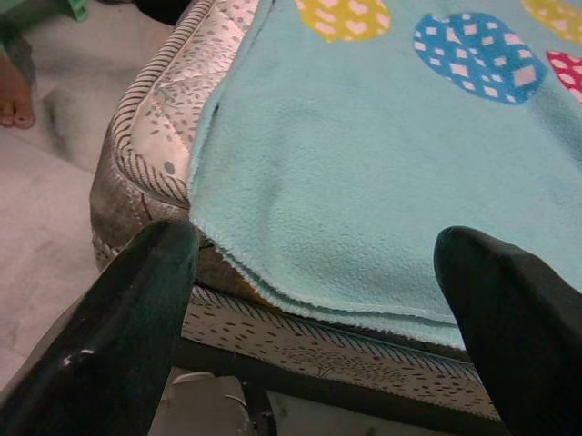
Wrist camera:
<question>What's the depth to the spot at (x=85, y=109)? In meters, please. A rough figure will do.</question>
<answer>0.75 m</answer>
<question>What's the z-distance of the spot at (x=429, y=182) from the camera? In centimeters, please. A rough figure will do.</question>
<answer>21 cm</answer>
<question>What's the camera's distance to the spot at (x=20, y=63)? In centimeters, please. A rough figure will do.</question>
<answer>77 cm</answer>
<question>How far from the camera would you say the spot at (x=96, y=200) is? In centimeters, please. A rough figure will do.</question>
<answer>20 cm</answer>
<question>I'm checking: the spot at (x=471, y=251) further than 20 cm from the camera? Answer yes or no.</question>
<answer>no</answer>
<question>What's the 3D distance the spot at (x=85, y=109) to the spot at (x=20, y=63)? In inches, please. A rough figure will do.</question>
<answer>7 in</answer>
